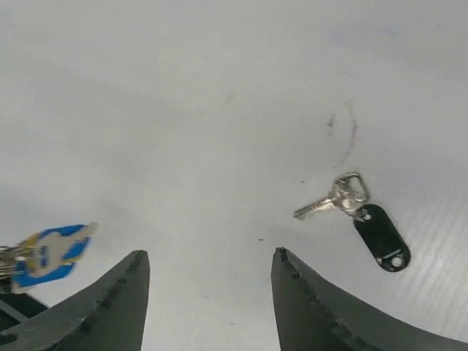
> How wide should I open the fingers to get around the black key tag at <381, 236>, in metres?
roughly 0.021 metres
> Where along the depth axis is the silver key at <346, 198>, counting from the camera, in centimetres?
roughly 28.6 centimetres
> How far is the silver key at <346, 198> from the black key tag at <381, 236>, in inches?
roughly 1.3 inches
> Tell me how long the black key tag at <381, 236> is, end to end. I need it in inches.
roughly 1.9 inches
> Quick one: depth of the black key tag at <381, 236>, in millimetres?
roughly 276 millimetres
